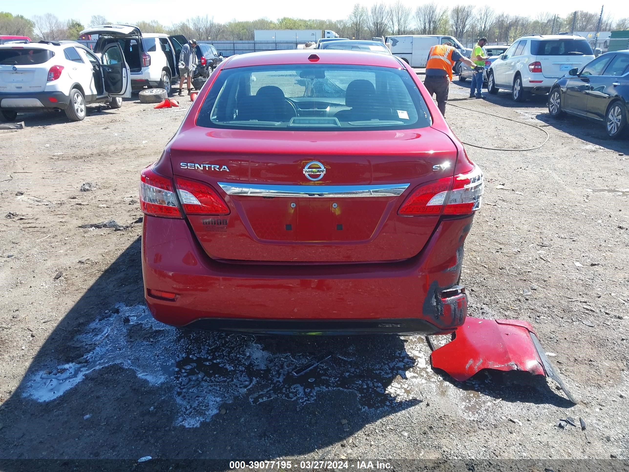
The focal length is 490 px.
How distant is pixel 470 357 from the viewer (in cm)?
287

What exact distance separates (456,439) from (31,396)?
7.36 ft

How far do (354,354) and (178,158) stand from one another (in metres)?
1.58

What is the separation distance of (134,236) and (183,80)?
46.5 ft

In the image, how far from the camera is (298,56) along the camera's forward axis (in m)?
3.61

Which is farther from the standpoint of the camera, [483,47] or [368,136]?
[483,47]

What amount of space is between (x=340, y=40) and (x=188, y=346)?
1291 cm

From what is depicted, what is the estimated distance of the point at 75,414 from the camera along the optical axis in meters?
2.53

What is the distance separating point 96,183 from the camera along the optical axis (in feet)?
22.2

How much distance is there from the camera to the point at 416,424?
2.48 metres

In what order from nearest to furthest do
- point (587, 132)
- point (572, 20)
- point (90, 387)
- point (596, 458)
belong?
point (596, 458) → point (90, 387) → point (587, 132) → point (572, 20)

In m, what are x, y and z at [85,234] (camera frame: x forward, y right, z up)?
(4.96, -2.32, 0.02)

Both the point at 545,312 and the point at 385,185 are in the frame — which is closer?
the point at 385,185

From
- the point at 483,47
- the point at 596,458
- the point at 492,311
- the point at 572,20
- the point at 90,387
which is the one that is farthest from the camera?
the point at 572,20

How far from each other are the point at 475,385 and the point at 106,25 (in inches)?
584

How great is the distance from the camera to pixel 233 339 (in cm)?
318

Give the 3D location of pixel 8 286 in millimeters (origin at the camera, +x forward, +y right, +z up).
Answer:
(3887, -2423, -402)

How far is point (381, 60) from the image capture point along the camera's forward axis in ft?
11.6

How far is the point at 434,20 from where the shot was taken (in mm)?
68625

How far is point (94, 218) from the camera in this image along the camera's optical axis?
17.7ft

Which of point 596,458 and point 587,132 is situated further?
point 587,132

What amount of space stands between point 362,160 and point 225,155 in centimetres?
64

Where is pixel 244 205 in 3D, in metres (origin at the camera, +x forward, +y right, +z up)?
(2.32, -0.33, 0.14)
